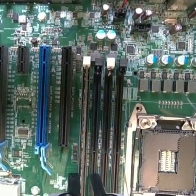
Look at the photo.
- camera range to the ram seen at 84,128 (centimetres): 20.8
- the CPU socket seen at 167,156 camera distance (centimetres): 21.4
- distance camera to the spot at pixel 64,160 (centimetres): 20.9
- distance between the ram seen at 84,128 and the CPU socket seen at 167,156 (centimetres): 8.1
